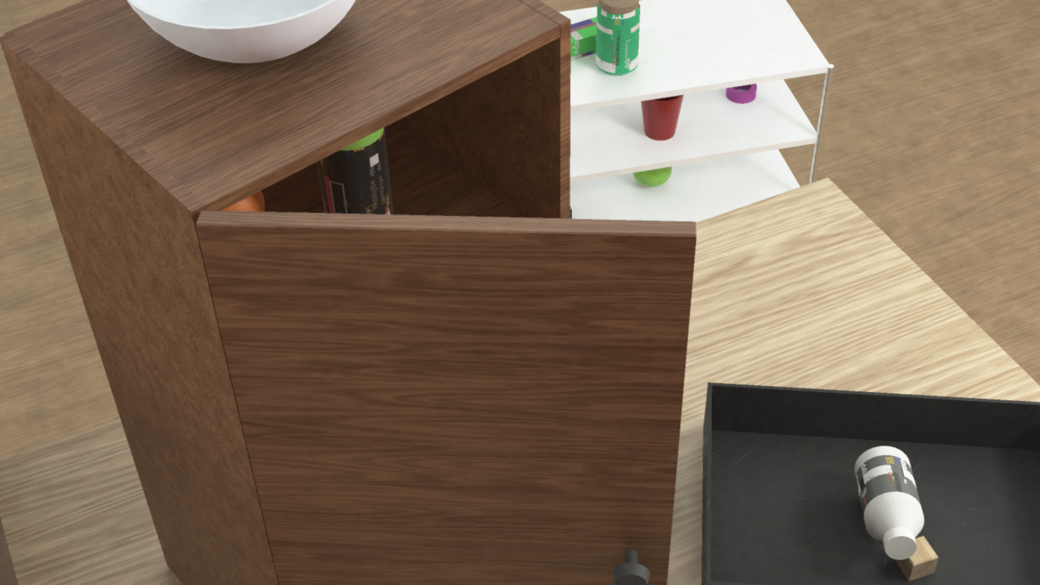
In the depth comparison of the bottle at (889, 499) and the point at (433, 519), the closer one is the point at (433, 519).
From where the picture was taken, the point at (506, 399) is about 0.97 meters away.
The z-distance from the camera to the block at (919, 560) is 1.42 meters.
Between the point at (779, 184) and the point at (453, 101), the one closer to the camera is the point at (453, 101).
